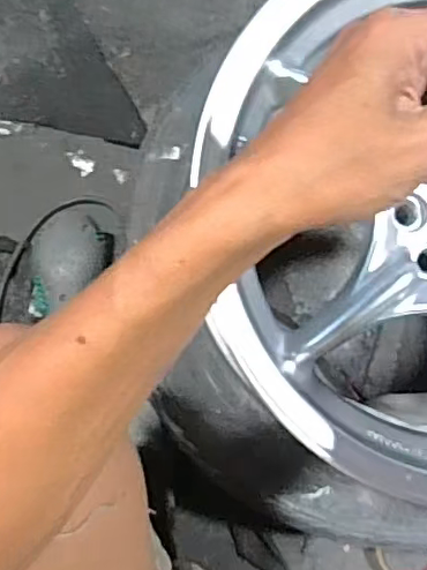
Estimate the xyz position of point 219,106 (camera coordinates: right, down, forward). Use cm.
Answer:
(0.5, -11.7, 42.4)

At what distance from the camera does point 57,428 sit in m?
0.261

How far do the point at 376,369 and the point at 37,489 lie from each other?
561mm

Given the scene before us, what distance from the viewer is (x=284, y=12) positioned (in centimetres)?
43.8

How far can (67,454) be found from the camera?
10.75 inches

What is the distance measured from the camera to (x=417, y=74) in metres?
0.257

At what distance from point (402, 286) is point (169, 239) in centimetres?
23.5

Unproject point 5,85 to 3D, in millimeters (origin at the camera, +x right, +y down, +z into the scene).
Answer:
(-245, -236, 774)

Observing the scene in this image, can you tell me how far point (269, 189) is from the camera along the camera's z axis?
246 millimetres

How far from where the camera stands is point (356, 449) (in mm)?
424

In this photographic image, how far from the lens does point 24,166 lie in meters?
0.772

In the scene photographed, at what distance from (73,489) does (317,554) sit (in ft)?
1.752

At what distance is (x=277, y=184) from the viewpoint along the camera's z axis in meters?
0.245

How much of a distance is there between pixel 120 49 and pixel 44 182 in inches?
7.34

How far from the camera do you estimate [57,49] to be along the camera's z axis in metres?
0.780

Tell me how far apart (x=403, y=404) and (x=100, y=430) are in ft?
1.356

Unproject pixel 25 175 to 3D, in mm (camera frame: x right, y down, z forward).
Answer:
(-219, -129, 772)
